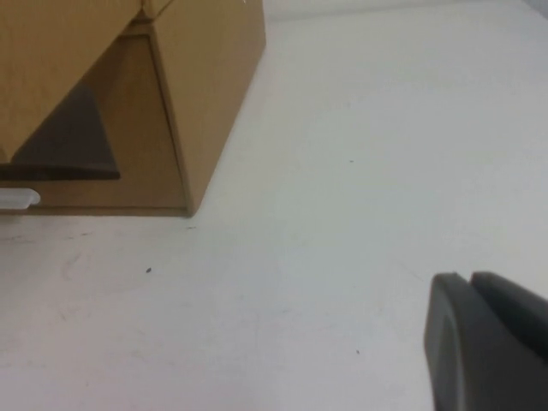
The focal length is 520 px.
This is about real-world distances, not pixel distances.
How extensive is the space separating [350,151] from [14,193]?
26.6 centimetres

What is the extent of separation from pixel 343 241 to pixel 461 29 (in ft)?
1.28

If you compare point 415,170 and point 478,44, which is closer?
point 415,170

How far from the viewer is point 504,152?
403 mm

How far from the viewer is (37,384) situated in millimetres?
284

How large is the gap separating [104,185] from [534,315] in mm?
337

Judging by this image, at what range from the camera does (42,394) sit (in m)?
0.28

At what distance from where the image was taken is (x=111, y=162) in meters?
0.36

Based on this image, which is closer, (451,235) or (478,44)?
(451,235)

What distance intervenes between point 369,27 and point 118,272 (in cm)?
46.5

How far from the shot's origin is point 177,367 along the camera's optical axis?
28.1cm

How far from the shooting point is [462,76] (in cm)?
51.3

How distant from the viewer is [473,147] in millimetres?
414

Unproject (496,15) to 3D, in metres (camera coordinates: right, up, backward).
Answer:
(0.276, 0.236, -0.629)

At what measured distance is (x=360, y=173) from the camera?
1.330ft

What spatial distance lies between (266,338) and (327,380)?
0.04 metres

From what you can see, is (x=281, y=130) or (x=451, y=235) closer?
(x=451, y=235)

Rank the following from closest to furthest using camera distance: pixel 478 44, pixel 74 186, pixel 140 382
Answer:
pixel 140 382 < pixel 74 186 < pixel 478 44

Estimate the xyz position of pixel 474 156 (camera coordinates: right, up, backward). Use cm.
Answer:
(16.1, 4.3, -40.5)

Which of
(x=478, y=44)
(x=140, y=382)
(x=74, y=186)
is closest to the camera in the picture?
(x=140, y=382)

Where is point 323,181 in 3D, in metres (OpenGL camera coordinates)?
(0.044, 0.023, -0.402)

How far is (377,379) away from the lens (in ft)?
0.86

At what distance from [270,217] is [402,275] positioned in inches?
4.17
